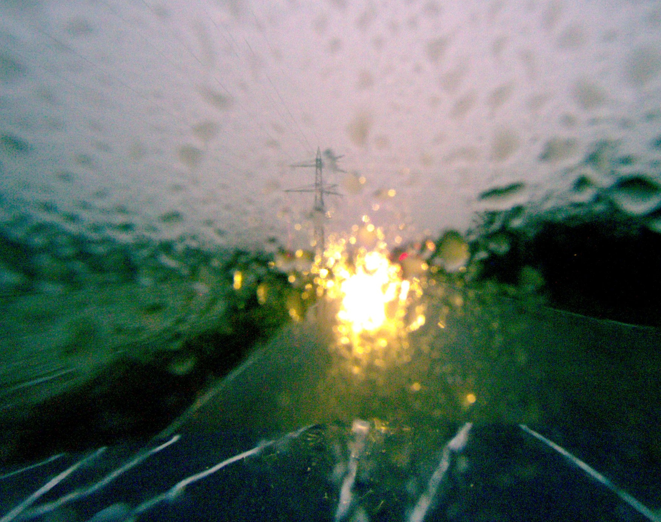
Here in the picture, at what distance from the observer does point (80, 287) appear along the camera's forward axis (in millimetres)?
66238

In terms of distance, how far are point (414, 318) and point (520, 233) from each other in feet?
57.8

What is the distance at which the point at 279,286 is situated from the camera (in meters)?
17.9

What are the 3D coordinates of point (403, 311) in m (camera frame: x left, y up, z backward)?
(-2.55, -1.72, -10.33)

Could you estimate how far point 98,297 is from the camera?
158 ft

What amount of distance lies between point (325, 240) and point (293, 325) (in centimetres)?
6820

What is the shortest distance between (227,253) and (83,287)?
218 ft

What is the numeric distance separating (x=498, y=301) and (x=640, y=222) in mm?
5823

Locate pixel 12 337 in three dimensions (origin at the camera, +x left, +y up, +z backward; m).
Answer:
(20.21, -4.98, -22.52)

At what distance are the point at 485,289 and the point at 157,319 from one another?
25824 mm

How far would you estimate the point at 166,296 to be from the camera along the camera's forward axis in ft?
156

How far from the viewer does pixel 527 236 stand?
21759mm

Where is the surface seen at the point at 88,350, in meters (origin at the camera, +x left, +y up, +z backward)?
(12.77, -4.81, -18.21)

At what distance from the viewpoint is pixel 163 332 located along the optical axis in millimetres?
22222

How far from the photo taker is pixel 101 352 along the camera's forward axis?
1768 cm

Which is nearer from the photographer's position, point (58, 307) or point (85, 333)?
point (85, 333)

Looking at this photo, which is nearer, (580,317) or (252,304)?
(580,317)

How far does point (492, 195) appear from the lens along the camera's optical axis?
24465 mm

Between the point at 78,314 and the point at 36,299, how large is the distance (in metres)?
20.0

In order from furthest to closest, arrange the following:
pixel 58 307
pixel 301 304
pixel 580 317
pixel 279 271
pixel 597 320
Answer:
pixel 58 307
pixel 279 271
pixel 301 304
pixel 580 317
pixel 597 320

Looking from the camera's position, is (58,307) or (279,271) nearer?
(279,271)

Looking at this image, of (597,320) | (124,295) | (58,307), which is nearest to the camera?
(597,320)

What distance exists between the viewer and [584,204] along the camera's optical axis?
14998 mm
